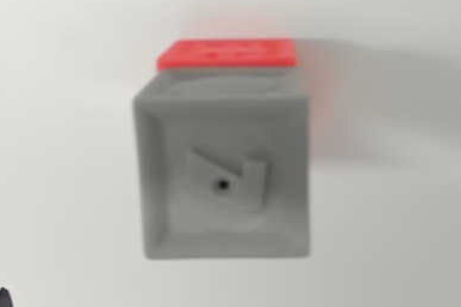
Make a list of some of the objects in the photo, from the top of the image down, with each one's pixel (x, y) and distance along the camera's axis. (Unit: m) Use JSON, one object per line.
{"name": "red plastic block", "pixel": [184, 53], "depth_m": 0.251}
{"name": "gray plastic cube", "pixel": [223, 152], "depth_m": 0.193}

